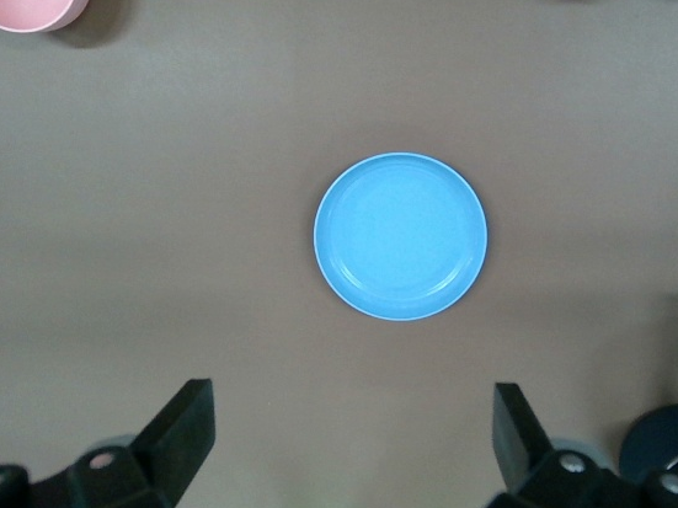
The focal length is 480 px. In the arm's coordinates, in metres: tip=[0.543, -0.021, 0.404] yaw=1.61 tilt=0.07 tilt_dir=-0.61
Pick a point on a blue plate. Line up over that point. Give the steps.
Blue plate: pixel (401, 228)
Spot straight below the gripper: (390, 213)
Offset right in the picture: about 0.012 m
Offset up in the picture: about -0.017 m
Picture right, in the arm's axes = (cos(yaw), sin(yaw)) = (cos(1.61), sin(1.61)) = (-0.039, 0.999)
Picture up, in the arm's axes = (-sin(yaw), cos(yaw)) = (-0.999, -0.039)
Move = offset right * picture right + offset up * picture up = 0.012 * (-0.039, 0.999) + (-0.017) * (-0.999, -0.039) = (0.017, 0.013) m
Target = tip + move = (0.543, -0.021) + (0.017, 0.013) = (0.560, -0.008) m
Length of the move = sqrt(0.017^2 + 0.013^2) = 0.021 m
Lined up already (within 0.02 m)? 0.021 >= 0.02, so no
